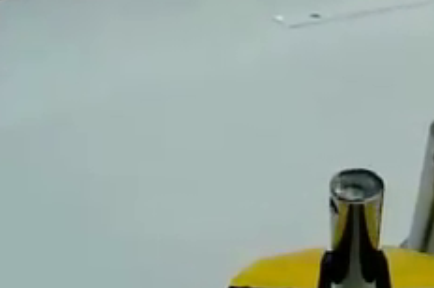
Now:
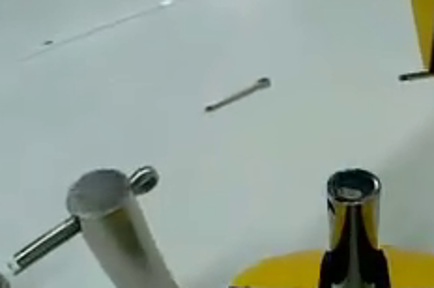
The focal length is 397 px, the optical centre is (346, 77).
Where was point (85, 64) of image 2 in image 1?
[382, 43]
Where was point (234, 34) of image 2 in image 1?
out of view
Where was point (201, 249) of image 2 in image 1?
out of view
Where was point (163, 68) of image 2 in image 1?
out of view
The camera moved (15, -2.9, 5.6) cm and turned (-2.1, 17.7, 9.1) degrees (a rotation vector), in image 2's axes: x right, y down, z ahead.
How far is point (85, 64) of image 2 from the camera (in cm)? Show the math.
Same point in image 1: (382, 43)
Lens distortion: too large to triangulate
Estimated depth ~ 30.0 cm
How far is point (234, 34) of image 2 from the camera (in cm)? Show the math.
Same point in image 1: out of view, so can't triangulate
Estimated depth ~ 36.6 cm
